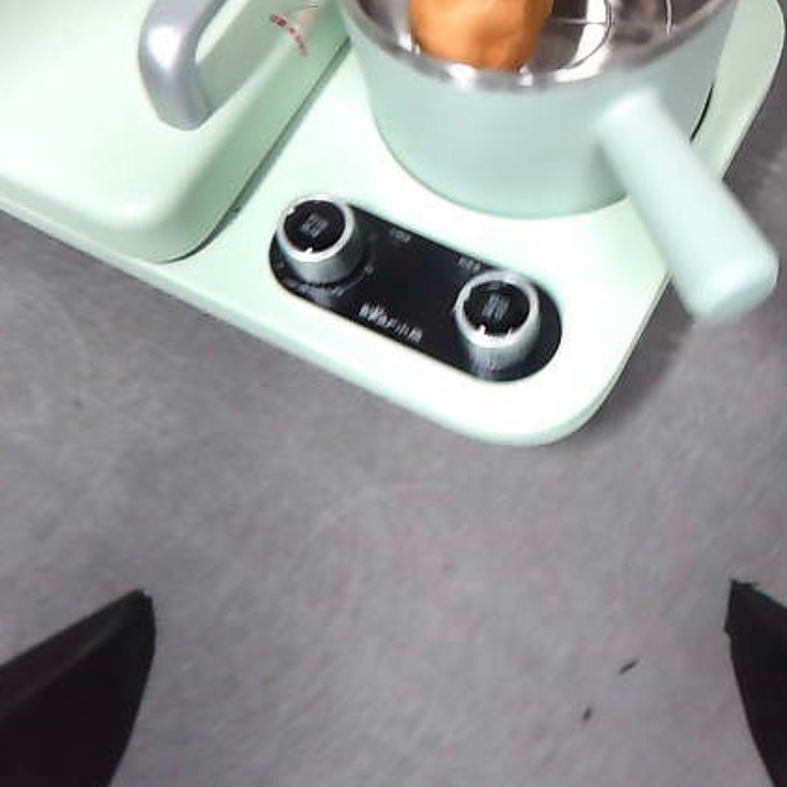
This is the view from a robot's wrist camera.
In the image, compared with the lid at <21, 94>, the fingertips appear lower.
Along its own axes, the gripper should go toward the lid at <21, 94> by 18.4 centimeters to the left and 6.9 centimeters up.
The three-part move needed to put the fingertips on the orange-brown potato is 1.3 centimeters to the right, 9.6 centimeters up and 23.6 centimeters forward.
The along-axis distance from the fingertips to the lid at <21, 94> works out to 29.6 centimeters.
